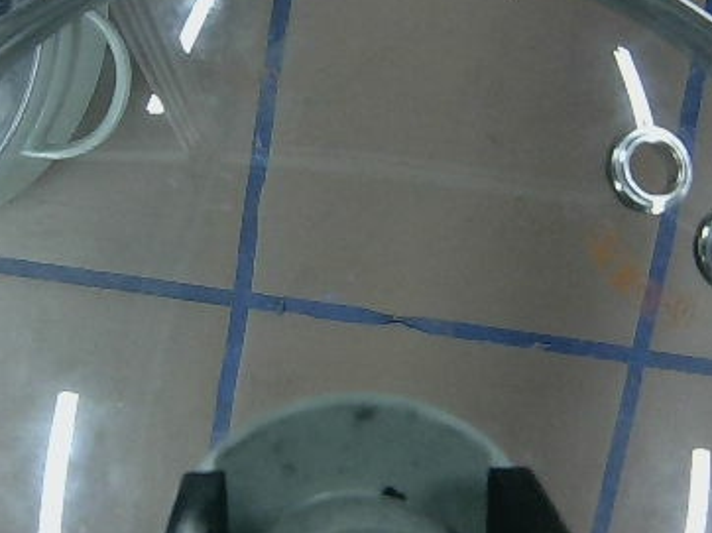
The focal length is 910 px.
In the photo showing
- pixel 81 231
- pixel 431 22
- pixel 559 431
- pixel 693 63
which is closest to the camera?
pixel 693 63

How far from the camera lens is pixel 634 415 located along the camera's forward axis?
0.56m

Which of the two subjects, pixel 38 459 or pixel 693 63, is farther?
pixel 38 459

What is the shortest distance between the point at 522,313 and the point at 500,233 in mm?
50

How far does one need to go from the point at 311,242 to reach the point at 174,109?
110mm

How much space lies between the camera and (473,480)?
0.15 meters

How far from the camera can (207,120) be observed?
1.597ft

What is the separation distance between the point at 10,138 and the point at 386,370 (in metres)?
0.26

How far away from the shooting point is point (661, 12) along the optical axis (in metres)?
0.19

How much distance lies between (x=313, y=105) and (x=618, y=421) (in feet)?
0.86

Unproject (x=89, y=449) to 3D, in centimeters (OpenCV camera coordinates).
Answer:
(-15.7, 10.8, 53.8)

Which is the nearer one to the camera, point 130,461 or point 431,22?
point 431,22

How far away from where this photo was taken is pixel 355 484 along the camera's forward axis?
149 mm

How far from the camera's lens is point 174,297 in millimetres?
527

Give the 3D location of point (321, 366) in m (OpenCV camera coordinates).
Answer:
(-0.021, 0.059, 0.543)

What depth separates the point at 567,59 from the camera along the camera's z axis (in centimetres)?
47.1

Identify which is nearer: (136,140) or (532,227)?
(136,140)

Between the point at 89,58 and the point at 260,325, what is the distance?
186mm

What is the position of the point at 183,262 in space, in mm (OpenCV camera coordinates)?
(-99, -2, 522)

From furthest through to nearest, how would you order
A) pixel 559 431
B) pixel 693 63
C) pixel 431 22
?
pixel 559 431 > pixel 431 22 > pixel 693 63

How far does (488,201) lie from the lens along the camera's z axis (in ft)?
1.72

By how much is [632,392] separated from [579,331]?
0.164ft

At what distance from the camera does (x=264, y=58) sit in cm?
46.9
